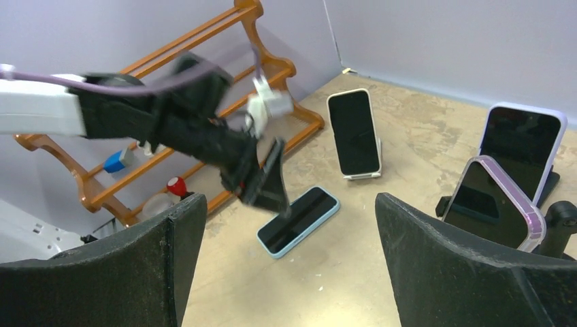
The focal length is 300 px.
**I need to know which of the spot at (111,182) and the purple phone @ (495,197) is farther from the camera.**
That would be the spot at (111,182).

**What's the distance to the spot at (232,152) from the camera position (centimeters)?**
That's 38.3 cm.

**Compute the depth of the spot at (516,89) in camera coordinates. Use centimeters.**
Roughly 54.0 cm from the viewpoint.

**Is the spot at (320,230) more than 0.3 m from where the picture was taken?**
Yes.

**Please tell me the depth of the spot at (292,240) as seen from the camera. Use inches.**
Estimated at 19.6 in.

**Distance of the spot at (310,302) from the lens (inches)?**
Somewhere near 16.6 in.

